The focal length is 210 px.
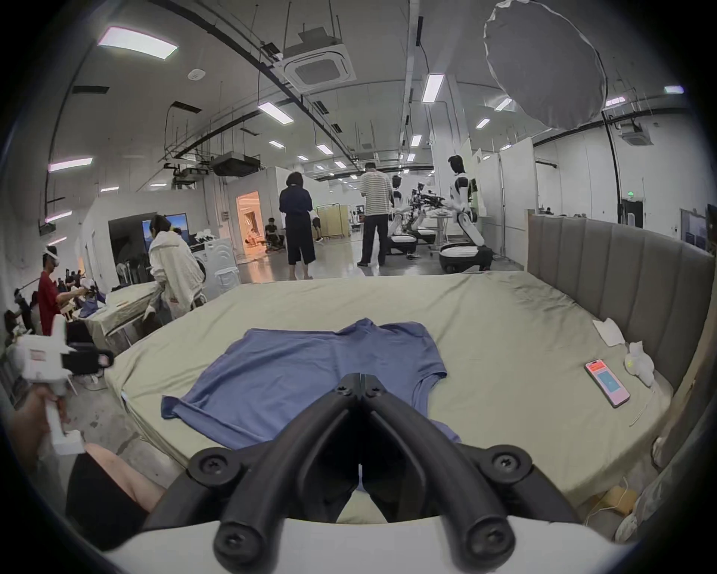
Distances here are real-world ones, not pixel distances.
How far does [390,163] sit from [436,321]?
29.128 ft

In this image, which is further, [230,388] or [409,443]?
[230,388]

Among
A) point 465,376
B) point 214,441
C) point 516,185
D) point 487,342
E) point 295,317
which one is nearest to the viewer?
point 214,441

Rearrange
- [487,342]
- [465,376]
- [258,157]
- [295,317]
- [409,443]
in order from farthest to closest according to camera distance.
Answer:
[258,157]
[295,317]
[487,342]
[465,376]
[409,443]

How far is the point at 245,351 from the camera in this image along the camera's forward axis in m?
0.59

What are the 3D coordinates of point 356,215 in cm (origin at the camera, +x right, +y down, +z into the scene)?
(-7.3, -284.2, 820.0)

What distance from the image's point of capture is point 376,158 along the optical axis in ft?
25.71

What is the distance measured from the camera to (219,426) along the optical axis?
311 mm

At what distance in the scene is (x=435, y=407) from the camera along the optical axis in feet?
1.16

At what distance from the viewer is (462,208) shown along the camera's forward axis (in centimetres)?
228.8

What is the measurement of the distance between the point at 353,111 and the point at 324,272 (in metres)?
6.75

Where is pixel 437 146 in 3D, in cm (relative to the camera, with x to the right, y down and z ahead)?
(231.4, -411.7, 509.8)

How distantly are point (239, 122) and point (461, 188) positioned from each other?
5.23 meters

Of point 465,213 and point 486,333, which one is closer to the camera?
point 486,333

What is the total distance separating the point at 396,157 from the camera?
25.131 feet

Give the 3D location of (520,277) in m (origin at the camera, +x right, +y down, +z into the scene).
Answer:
(0.906, -0.056, 0.969)

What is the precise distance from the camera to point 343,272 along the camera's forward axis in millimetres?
3367

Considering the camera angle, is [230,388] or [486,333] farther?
[486,333]

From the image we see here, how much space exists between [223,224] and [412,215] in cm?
675.8

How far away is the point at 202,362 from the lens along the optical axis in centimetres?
53.6

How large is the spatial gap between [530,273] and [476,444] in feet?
3.77

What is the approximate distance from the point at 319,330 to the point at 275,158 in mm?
8871

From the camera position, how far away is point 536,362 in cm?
39.1
